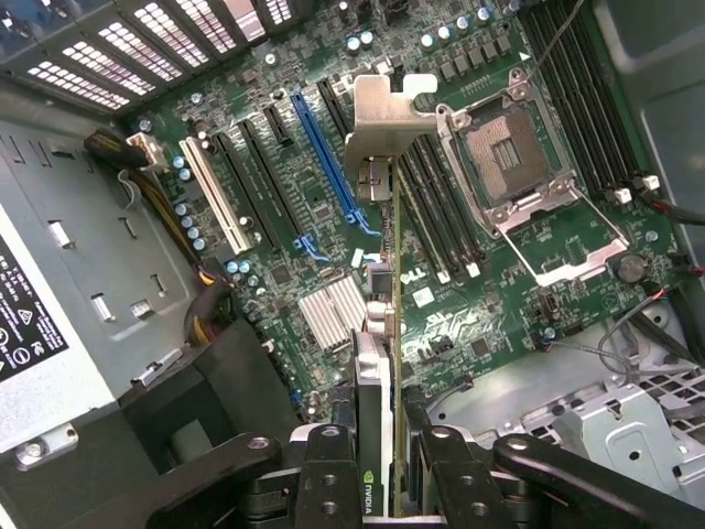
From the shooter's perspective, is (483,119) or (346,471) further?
(483,119)

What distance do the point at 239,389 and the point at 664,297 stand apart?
325mm

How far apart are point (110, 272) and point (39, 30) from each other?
11.5cm

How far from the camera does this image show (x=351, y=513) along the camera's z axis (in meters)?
0.073

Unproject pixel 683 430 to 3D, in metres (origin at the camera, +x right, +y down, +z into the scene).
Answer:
(0.216, 0.104, 0.279)

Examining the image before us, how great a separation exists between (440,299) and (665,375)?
0.188 m

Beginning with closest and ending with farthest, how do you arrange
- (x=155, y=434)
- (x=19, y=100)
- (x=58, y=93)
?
(x=155, y=434) < (x=19, y=100) < (x=58, y=93)

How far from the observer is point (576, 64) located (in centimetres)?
29.3

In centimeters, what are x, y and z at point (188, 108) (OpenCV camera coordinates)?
(-11.5, -11.4, 30.4)

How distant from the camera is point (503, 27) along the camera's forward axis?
29.4cm

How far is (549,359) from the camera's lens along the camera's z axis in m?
0.345

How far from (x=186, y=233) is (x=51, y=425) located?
0.159m

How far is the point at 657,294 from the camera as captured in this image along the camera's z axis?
307 mm

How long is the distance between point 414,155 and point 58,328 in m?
0.234

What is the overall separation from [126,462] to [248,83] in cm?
24.4

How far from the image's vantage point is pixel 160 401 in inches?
7.61

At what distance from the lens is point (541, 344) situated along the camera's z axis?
0.312m

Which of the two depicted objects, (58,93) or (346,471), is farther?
(58,93)

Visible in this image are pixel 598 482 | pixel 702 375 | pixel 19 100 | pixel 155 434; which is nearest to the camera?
pixel 598 482

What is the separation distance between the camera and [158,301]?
0.833 feet

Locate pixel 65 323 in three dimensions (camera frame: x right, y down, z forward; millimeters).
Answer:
(-118, 22, 178)

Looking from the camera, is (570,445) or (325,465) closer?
(325,465)

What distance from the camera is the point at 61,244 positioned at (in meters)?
0.195
